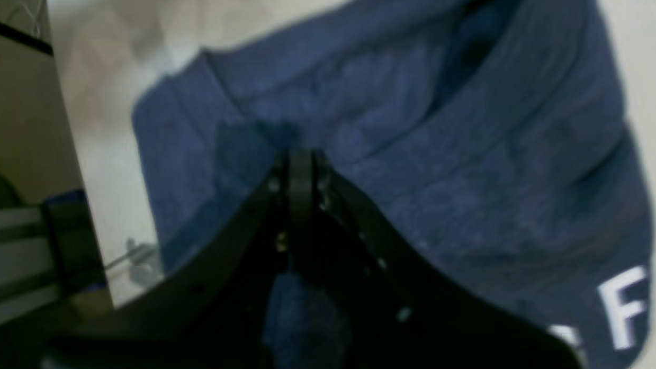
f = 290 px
From the lens, the t-shirt @ (461, 153) is about 13.1 centimeters away.
From the lens, the spot at pixel (445, 241) is about 13.5 centimeters away.
From the lens, the spot at pixel (595, 308) is about 12.9 centimeters away.
From the lens, the spot at pixel (397, 126) is about 13.5 centimeters away.
From the lens, the spot at pixel (592, 342) is about 13.0 centimeters away.
